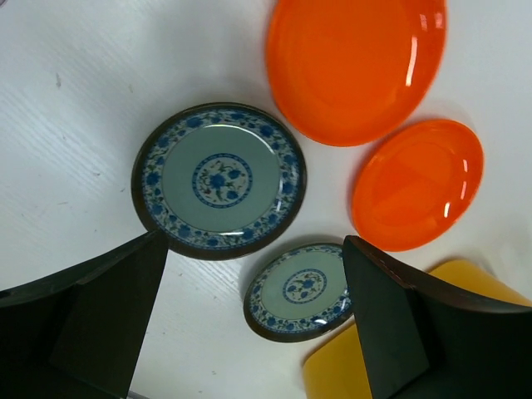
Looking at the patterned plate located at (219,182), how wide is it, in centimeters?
14.8 cm
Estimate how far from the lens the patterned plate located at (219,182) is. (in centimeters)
29.1 cm
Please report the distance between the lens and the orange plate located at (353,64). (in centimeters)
26.7 cm
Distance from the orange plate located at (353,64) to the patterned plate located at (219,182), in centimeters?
15.1 cm
